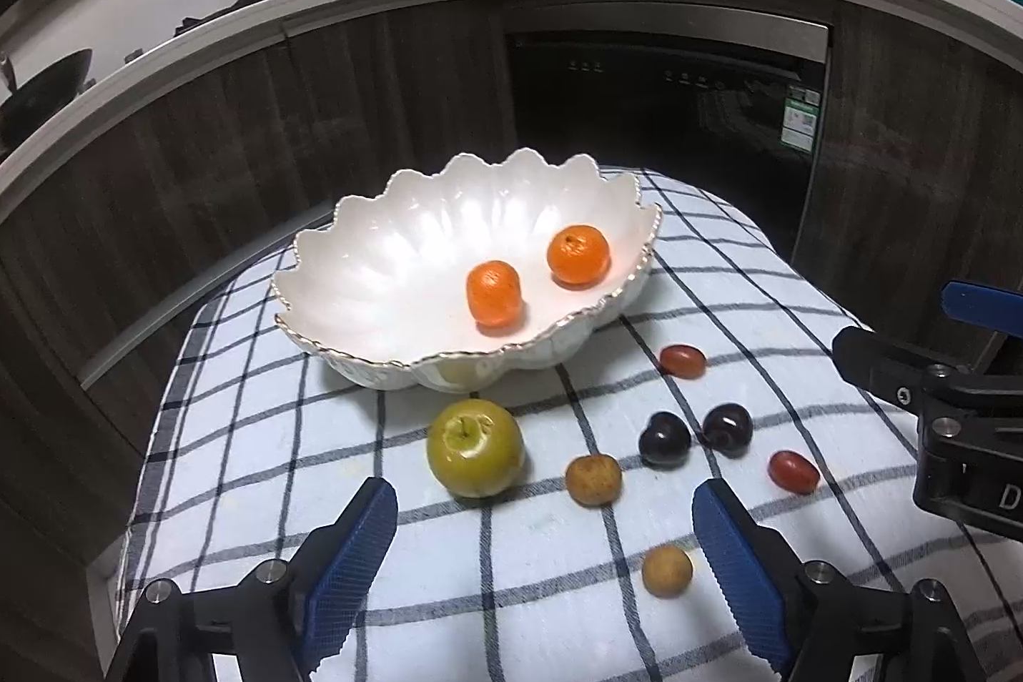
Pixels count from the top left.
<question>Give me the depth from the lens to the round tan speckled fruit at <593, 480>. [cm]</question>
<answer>approx. 19.7 centimetres</answer>
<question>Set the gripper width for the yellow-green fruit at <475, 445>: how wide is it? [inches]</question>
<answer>approx. 1.8 inches</answer>
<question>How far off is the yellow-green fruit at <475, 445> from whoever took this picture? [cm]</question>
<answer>approx. 19.5 centimetres</answer>
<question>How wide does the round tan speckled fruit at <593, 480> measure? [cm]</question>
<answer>approx. 2.7 centimetres</answer>
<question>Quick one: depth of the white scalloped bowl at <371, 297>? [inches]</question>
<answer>approx. 13.4 inches</answer>
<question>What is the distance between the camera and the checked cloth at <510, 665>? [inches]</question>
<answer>approx. 6.1 inches</answer>
